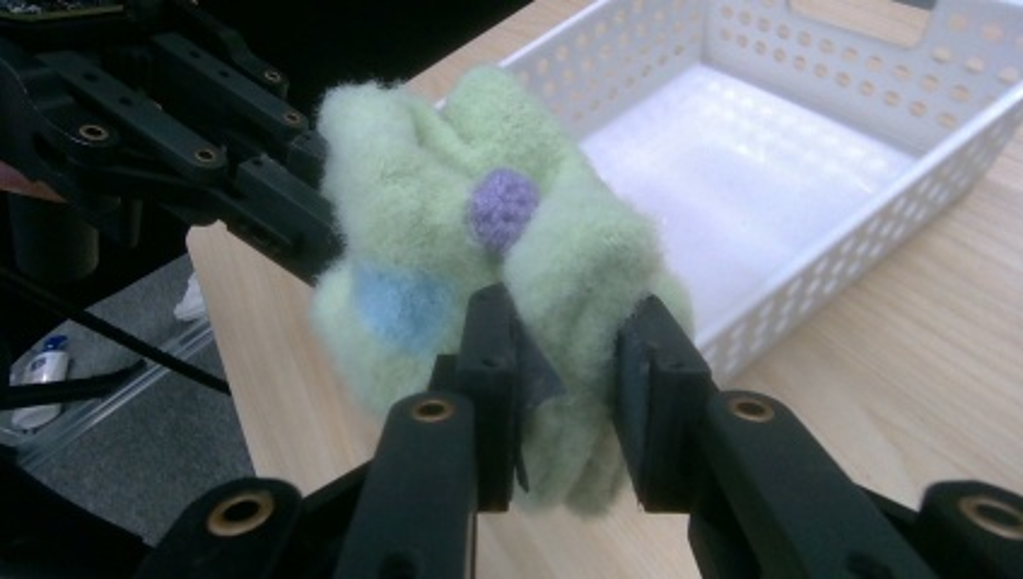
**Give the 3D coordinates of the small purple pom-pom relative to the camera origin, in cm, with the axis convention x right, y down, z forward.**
(-0.1, -1.7, 9.5)

